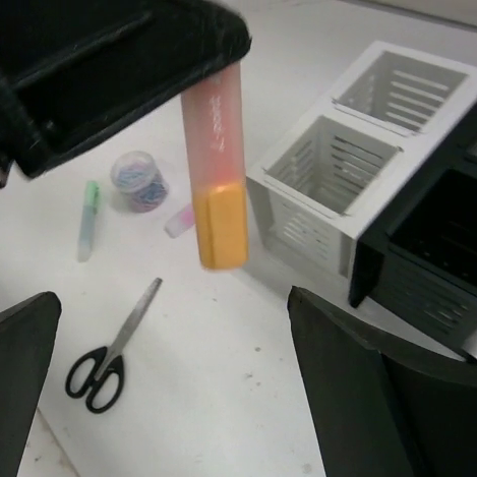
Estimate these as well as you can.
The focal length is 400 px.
| the green highlighter range from camera | 21 in |
| depth reading for the white container at (338,168) | 15 in |
| the white container at (338,168) longest visible dimension | 9 in |
